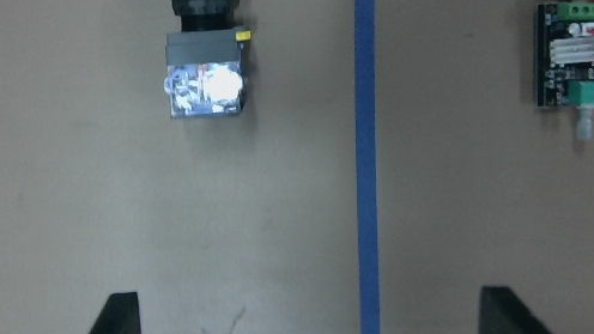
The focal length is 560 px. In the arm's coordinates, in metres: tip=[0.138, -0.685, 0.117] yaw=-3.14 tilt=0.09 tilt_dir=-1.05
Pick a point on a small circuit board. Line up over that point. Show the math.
Small circuit board: pixel (574, 59)
Spot straight below the gripper: (299, 207)
Offset right in the picture ≈ 0.129 m
Offset up in the picture ≈ 0.072 m
Picture right, in the arm's axes = (cos(yaw), sin(yaw)) = (cos(-3.14), sin(-3.14)) = (-1.000, -0.002)
Picture up, in the arm's axes = (-sin(yaw), cos(yaw)) = (0.002, -1.000)
Move = offset right × picture right + offset up × picture up = 0.129 × (-1.000, -0.002) + 0.072 × (0.002, -1.000) = (-0.129, -0.072) m
New position = tip + move = (0.138, -0.685) + (-0.129, -0.072) = (0.009, -0.757) m
Length of the move = √((-0.129)² + (-0.072)²) = 0.148 m
Lined up before moving (within 0.02 m)? 0.148 ≥ 0.02, so no
